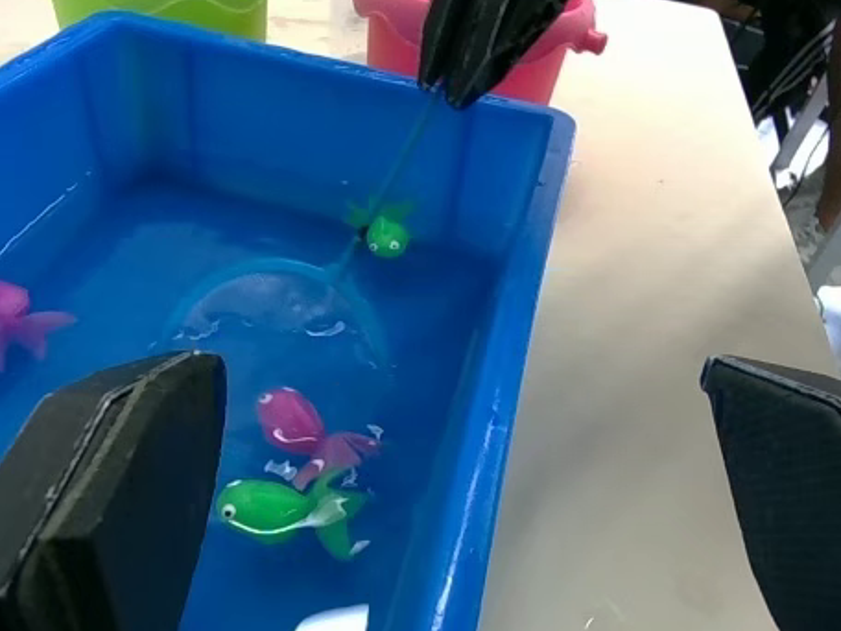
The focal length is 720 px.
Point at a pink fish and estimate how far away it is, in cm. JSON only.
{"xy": [290, 423], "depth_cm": 21.2}
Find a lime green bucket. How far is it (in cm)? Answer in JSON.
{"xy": [209, 4], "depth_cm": 29.3}
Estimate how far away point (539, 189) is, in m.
0.230
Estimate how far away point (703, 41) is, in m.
0.613
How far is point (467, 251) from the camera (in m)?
0.303
